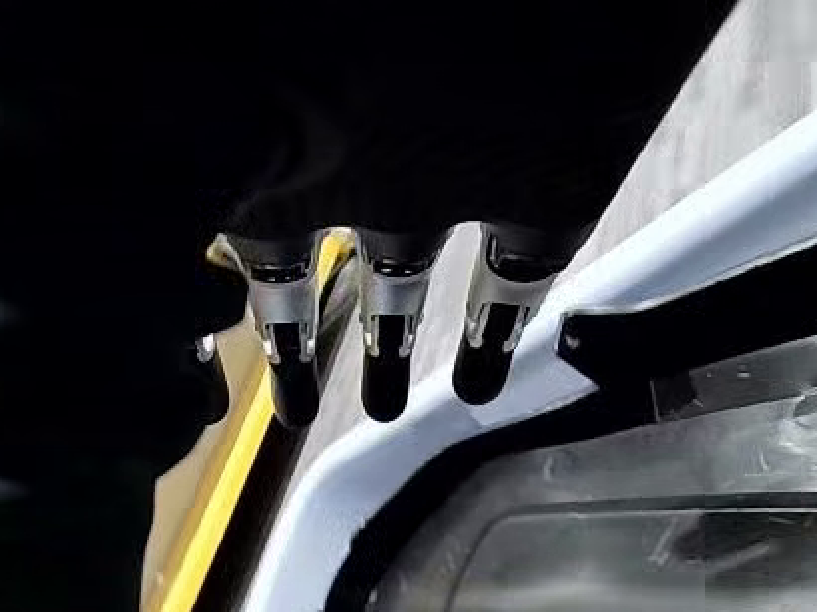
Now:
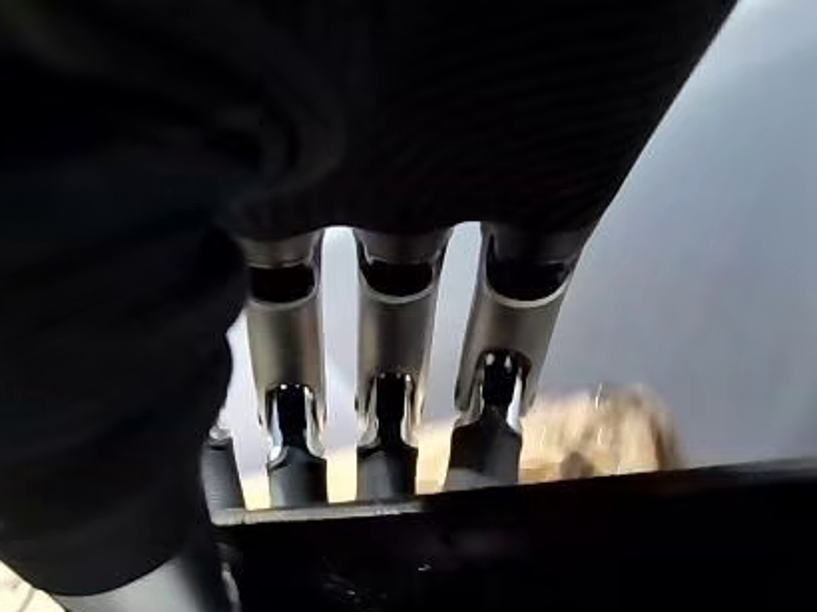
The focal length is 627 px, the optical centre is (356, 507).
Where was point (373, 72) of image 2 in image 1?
on the gripper
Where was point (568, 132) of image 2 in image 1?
on the gripper
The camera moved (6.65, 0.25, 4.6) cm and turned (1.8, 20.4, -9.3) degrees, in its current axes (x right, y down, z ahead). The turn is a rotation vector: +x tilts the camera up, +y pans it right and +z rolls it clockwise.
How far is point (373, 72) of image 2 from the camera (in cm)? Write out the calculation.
Same point in image 1: it moves with the camera, so can't triangulate
Estimated depth ≈ 6.0 cm
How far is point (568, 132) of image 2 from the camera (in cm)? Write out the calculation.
Same point in image 1: it moves with the camera, so can't triangulate
Estimated depth ≈ 7.0 cm
